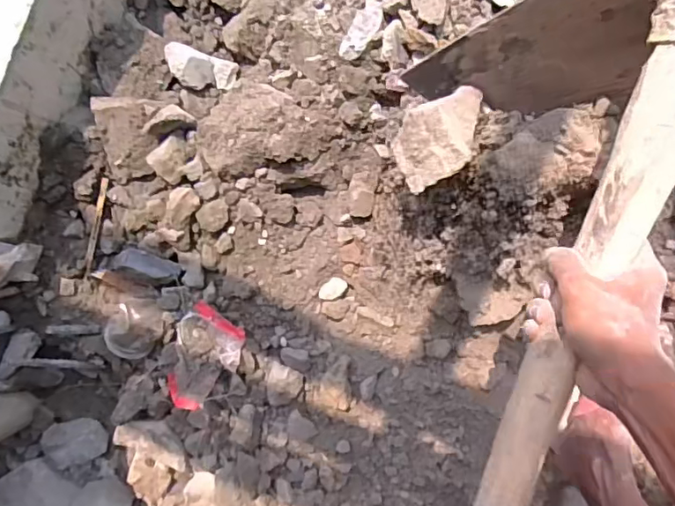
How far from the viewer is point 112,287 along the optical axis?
79.3 cm

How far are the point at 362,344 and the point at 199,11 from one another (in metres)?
0.54

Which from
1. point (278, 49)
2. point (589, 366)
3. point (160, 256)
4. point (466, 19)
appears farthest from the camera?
point (160, 256)

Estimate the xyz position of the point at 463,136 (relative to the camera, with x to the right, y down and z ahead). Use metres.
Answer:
(0.117, -0.109, 0.502)

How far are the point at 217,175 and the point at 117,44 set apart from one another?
0.25 meters

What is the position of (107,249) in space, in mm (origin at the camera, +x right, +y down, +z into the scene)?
(-336, -6, 788)

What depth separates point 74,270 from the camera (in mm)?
798

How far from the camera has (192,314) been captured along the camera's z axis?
0.75 m

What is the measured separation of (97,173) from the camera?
0.78m

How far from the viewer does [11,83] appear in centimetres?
63.9

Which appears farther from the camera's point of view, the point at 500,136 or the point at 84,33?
the point at 84,33

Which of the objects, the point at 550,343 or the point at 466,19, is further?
the point at 466,19

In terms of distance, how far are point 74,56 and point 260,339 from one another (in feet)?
1.53

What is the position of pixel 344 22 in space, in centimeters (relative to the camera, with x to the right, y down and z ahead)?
(0.9, -28.0, 65.3)

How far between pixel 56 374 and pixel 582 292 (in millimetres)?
805

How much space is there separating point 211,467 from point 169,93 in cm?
54.9

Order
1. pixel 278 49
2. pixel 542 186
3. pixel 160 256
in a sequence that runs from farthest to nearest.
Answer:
1. pixel 160 256
2. pixel 278 49
3. pixel 542 186

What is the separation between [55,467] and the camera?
858 millimetres

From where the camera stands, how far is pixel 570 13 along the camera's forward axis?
1.485 ft

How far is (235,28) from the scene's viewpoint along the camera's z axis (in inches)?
29.13

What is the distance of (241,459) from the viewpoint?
73.0cm

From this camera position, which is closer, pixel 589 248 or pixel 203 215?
pixel 589 248

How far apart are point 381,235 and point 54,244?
48.0 centimetres
